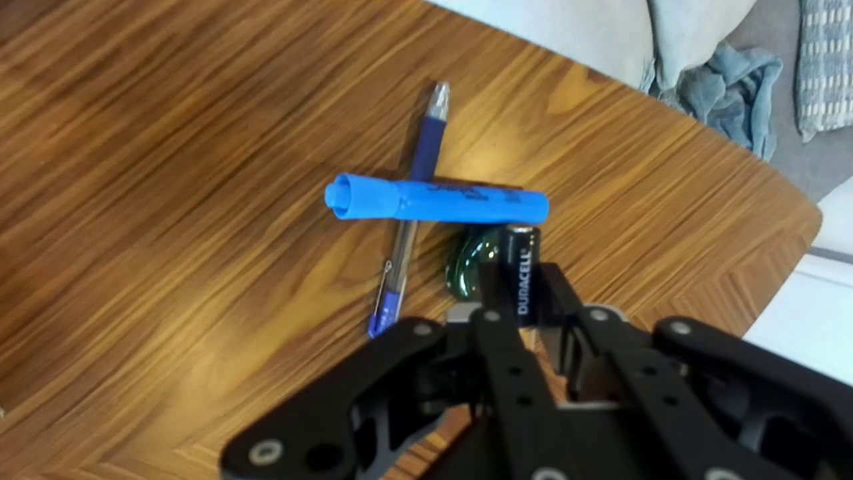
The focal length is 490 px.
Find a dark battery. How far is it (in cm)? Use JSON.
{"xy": [520, 235], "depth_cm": 15.9}
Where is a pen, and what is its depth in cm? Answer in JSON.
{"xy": [392, 284], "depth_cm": 24.8}
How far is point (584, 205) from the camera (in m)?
0.30
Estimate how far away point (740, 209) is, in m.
0.38
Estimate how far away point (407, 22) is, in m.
0.22
